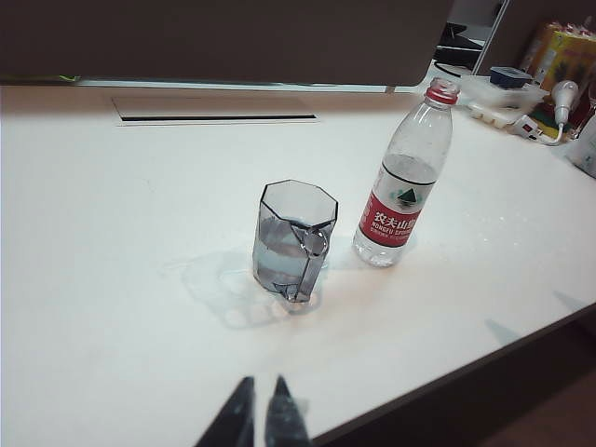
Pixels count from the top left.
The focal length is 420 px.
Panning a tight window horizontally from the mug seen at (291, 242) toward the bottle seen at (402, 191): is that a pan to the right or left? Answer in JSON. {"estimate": "right"}
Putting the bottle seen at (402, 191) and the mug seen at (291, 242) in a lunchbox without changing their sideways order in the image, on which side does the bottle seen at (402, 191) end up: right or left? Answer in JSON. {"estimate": "right"}
